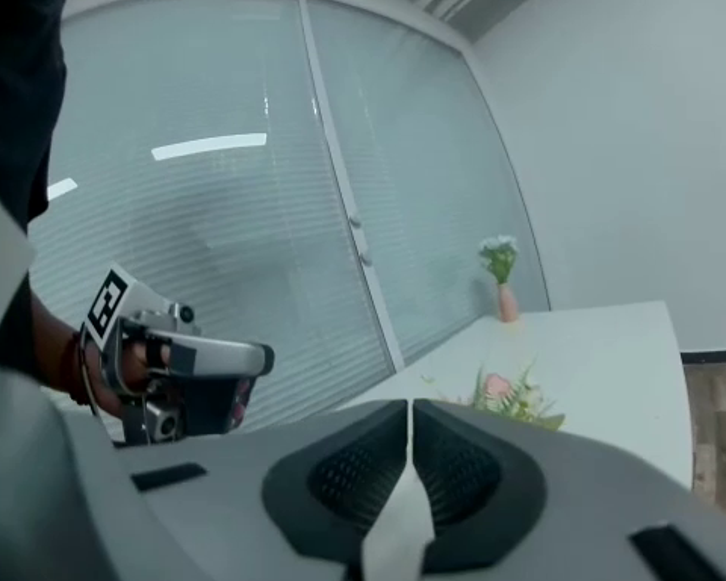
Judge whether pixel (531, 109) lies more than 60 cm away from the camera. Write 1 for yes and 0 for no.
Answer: 1
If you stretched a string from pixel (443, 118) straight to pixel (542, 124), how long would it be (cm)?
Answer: Around 67.4 cm.
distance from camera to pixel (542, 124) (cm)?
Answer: Around 90.9 cm.
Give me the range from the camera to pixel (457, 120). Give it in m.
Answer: Around 0.949 m.
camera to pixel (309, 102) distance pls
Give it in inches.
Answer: Around 24.7 in.
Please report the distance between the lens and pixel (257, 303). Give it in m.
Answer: Around 0.532 m.
